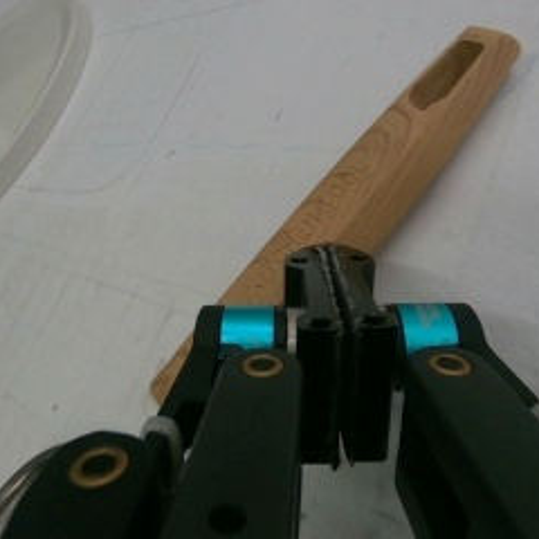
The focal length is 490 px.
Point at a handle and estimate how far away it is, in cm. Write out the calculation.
Position in the image: (380, 192)
Endpoints: (346, 153), (409, 207)
Size in pixels = sqrt((409 - 346)**2 + (207 - 153)**2) = 83 px
Real size ~ 1.9 cm
Depth = focal length * real size / size in pixels = 490 * 1.9 / 83 = 11.2 cm
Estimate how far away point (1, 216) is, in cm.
23.8
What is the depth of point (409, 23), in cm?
14.9
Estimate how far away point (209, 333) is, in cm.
8.3
